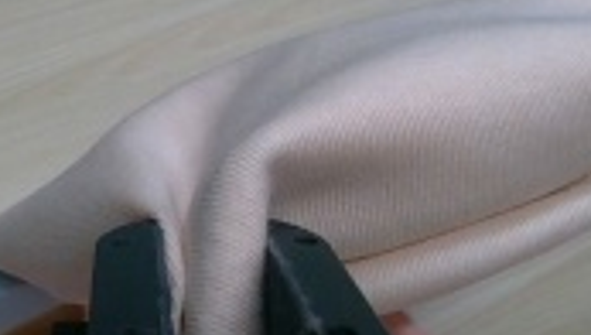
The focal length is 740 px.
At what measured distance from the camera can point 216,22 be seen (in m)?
0.43

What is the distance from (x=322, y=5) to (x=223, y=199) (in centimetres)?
36.9

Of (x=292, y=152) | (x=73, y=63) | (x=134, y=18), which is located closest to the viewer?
(x=292, y=152)

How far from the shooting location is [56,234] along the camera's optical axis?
135mm

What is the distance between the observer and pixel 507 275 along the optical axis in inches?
13.22

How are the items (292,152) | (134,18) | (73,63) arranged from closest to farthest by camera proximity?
(292,152), (73,63), (134,18)

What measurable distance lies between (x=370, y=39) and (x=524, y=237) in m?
0.04

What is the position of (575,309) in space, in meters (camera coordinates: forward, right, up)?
(0.330, 0.112, -0.059)

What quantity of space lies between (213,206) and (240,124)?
24mm

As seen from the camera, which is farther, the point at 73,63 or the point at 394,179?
the point at 73,63

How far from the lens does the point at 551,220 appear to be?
4.75 inches

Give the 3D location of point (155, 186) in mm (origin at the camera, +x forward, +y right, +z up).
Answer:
(112, -21, -3)

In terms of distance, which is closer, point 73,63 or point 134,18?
point 73,63

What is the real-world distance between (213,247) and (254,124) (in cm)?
2.7

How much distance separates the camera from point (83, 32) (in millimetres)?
402

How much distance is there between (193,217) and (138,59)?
301mm

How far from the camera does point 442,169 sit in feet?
0.37

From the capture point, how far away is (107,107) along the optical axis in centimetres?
36.2

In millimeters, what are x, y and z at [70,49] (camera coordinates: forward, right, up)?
(388, -120, 64)

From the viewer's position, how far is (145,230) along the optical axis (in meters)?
0.10

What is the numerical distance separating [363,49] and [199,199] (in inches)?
1.71

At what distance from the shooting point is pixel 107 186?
116mm
